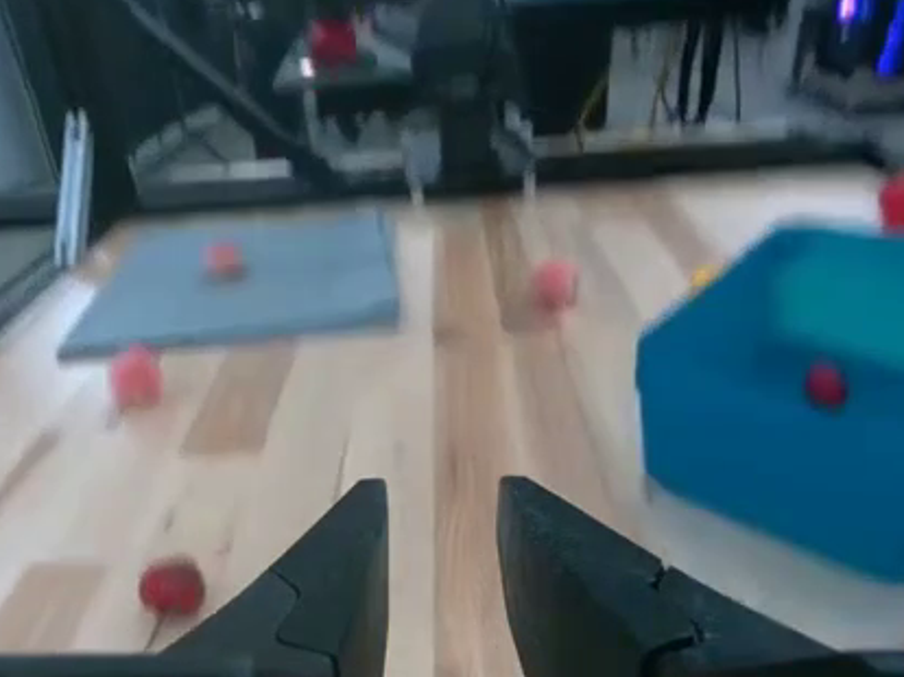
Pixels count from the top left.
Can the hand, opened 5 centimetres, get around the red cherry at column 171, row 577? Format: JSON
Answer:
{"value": true}
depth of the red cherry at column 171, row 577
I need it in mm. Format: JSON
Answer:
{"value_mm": 267}
